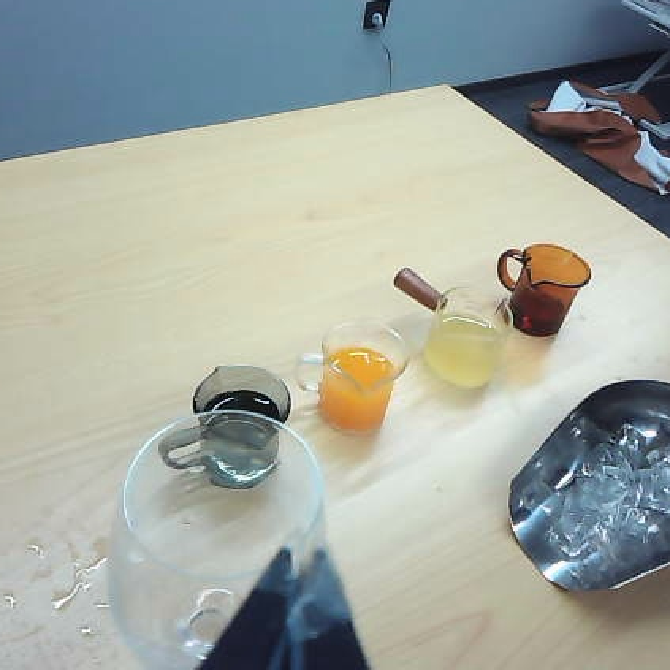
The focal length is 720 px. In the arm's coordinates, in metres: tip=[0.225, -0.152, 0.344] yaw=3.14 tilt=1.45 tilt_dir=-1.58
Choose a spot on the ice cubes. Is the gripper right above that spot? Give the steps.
Ice cubes: at (618, 487)
Spot straight below the gripper: below the picture
Gap right in the picture ≈ 0.199 m
Gap up in the picture ≈ 0.254 m
Picture right, in the arm's axes = (cos(yaw), sin(yaw)) = (cos(3.14), sin(3.14)) = (-1.000, 0.002)
Picture up, in the arm's axes = (-sin(yaw), cos(yaw)) = (-0.002, -1.000)
Move = gap right · picture right + gap up · picture up = 0.199 · (-1.000, 0.002) + 0.254 · (-0.002, -1.000) = (-0.200, -0.254) m
Goal = tip + move = (0.225, -0.152) + (-0.200, -0.254) = (0.025, -0.406) m
Distance to move = √((-0.200)² + (-0.254)²) = 0.323 m
Lined up (within 0.02 m)? 0.323 ≥ 0.02, so no
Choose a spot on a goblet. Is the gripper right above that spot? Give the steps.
Goblet: at (217, 544)
Spot straight below the gripper: below the picture
Gap right in the picture ≈ -0.054 m
Gap up in the picture ≈ 0.206 m
Picture right, in the arm's axes = (cos(yaw), sin(yaw)) = (cos(3.14), sin(3.14)) = (-1.000, 0.002)
Picture up, in the arm's axes = (-sin(yaw), cos(yaw)) = (-0.002, -1.000)
Move = gap right · picture right + gap up · picture up = -0.054 · (-1.000, 0.002) + 0.206 · (-0.002, -1.000) = (0.054, -0.206) m
Goal = tip + move = (0.225, -0.152) + (0.054, -0.206) = (0.279, -0.358) m
Distance to move = √(0.054² + (-0.206)²) = 0.213 m
Lined up (within 0.02 m)? 0.213 ≥ 0.02, so no
